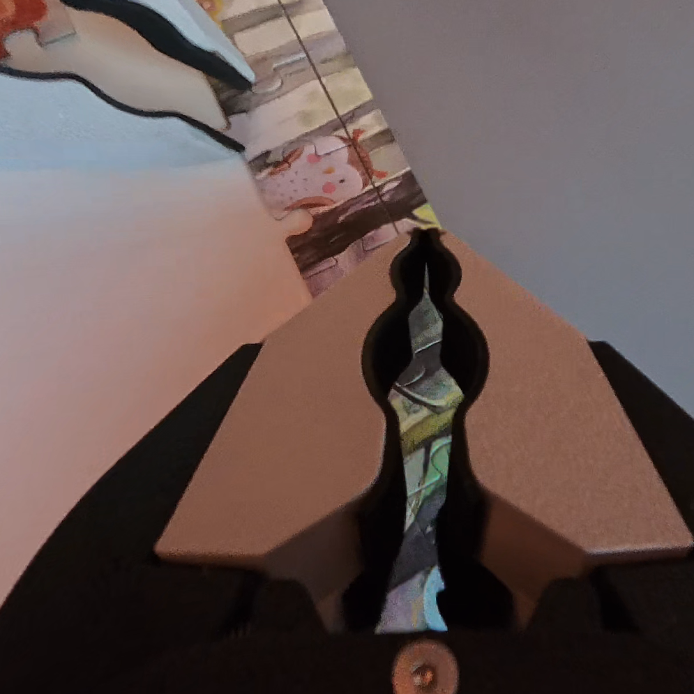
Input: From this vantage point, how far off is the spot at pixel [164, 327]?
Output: approx. 16.9 centimeters
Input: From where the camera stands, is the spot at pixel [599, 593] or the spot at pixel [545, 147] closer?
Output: the spot at pixel [599, 593]
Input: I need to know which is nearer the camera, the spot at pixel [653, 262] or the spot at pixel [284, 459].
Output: the spot at pixel [284, 459]
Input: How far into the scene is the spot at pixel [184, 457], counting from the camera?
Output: approx. 8.2 centimeters
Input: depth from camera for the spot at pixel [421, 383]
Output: approx. 16.2 centimeters
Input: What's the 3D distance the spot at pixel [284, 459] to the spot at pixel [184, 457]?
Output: approx. 1.4 centimeters
